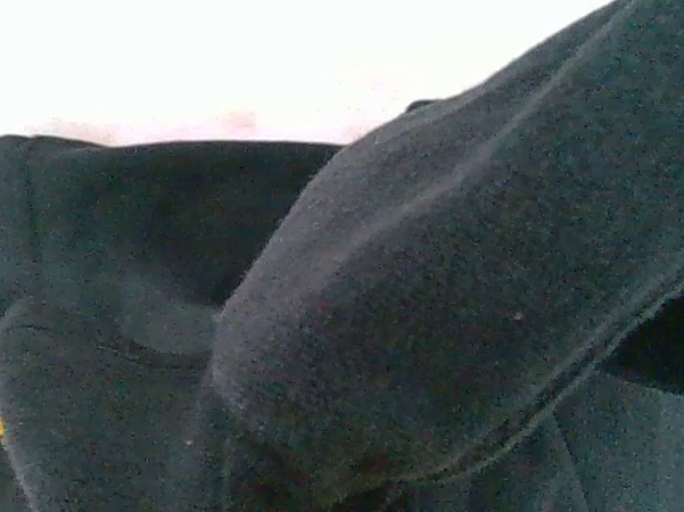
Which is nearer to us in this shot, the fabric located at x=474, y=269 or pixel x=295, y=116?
fabric located at x=474, y=269
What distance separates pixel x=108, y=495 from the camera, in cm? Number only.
7.0
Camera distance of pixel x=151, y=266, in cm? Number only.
22.3
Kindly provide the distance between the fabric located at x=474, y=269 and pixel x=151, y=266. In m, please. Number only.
0.176
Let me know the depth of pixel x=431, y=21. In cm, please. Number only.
23.4
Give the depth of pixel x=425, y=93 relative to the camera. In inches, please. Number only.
9.2
